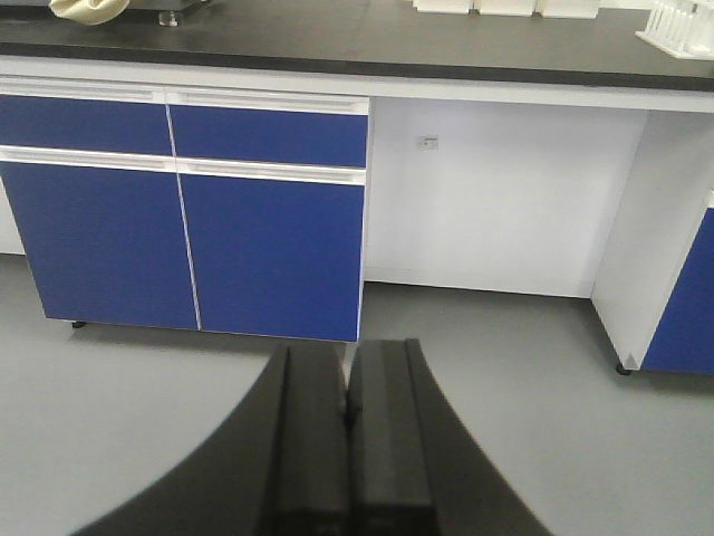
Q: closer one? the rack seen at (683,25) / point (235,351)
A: the rack seen at (683,25)
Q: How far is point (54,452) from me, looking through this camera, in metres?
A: 1.106 metres
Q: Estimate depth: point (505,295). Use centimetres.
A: 159.2 centimetres
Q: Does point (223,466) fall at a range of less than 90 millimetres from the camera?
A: yes
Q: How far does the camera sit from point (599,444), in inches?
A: 45.5 inches
